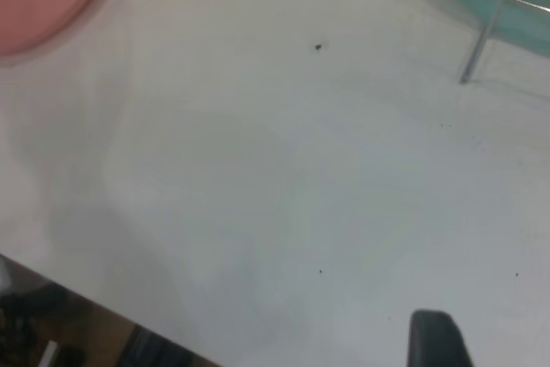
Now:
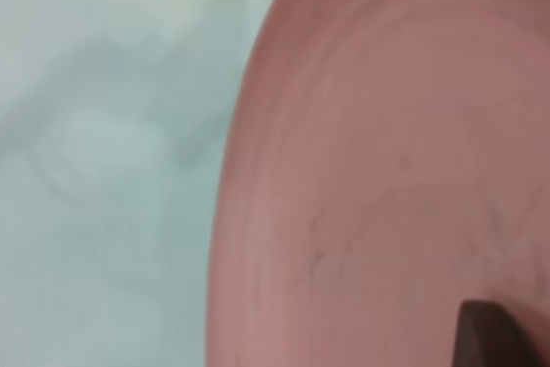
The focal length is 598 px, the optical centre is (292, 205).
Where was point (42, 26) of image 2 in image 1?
out of view
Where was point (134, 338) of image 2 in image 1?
[137, 192]
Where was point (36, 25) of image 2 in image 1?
out of view
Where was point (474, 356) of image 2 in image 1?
on the gripper
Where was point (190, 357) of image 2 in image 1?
[196, 192]
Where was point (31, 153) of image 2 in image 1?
out of view
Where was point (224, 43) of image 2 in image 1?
out of view
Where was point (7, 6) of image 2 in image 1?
out of view
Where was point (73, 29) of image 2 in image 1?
out of view
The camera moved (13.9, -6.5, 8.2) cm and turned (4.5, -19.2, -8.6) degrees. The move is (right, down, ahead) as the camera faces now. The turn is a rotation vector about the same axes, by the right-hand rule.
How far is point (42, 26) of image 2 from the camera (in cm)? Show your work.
Match in image 1: out of view, so can't triangulate
Estimated depth ≈ 60.8 cm
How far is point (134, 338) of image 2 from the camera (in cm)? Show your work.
Match in image 1: (137, 192)
Lens distortion: small
With the camera's turn undone = (137, 192) rotated by (-4.5, 19.2, 8.6) degrees = (340, 231)
Shift in x = 340 − 134 = 206 px
Pixels from centre = 340 − 292 = 48 px
Depth = (focal length × move right − pixels from centre × move ahead) / shift = (598 × 13.9 − 48 × 8.2) / 206 = (8312.2 − 393.6) / 206 = 7918.6 / 206 = 38.4 cm
